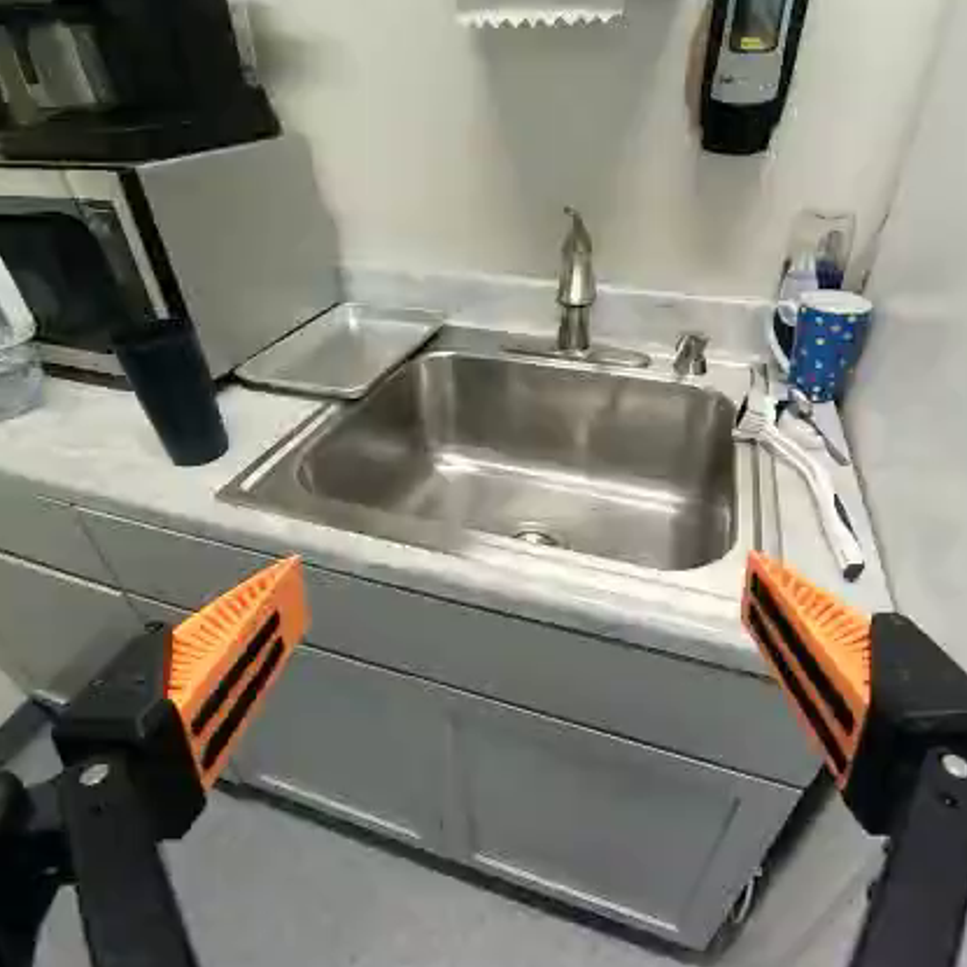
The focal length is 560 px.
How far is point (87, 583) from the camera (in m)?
0.837
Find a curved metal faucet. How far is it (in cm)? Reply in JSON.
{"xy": [574, 280], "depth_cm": 88.1}
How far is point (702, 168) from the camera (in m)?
0.866
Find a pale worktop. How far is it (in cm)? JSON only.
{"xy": [82, 446], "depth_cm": 76.5}
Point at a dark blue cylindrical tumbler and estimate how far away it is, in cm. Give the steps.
Location: (175, 392)
Opposite edges: (146, 325), (207, 461)
Span in the image = √((207 - 146)² + (461 - 325)²) = 149 px
Actual span ≈ 17.9 cm
Depth = focal length × actual span / span in the image = 560 × 17.9 / 149 = 67.3 cm
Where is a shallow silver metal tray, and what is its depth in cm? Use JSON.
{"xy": [341, 350], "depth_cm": 98.2}
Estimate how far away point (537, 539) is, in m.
0.889
